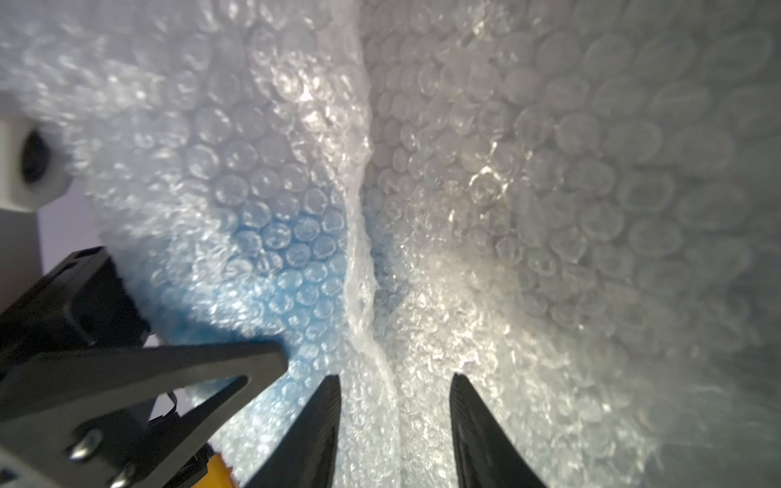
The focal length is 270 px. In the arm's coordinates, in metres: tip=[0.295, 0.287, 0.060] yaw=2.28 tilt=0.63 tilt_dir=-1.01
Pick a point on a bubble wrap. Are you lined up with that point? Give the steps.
Bubble wrap: pixel (557, 139)
Going straight down, the gripper lands at: (445, 328)
Error right in the picture ≈ 0.030 m
Error up in the picture ≈ 0.077 m
Picture right, in the arm's axes = (cos(yaw), sin(yaw)) = (cos(2.28), sin(2.28)) = (-0.651, 0.759)
Picture up, in the arm's axes = (-sin(yaw), cos(yaw)) = (-0.759, -0.651)
Move = error right × picture right + error up × picture up = 0.030 × (-0.651, 0.759) + 0.077 × (-0.759, -0.651) = (-0.078, -0.027) m
New position = tip + move = (0.295, 0.287) + (-0.078, -0.027) = (0.217, 0.260) m
Length of the move = √((-0.078)² + (-0.027)²) = 0.083 m
Lined up (within 0.02 m)? 0.083 ≥ 0.02, so no
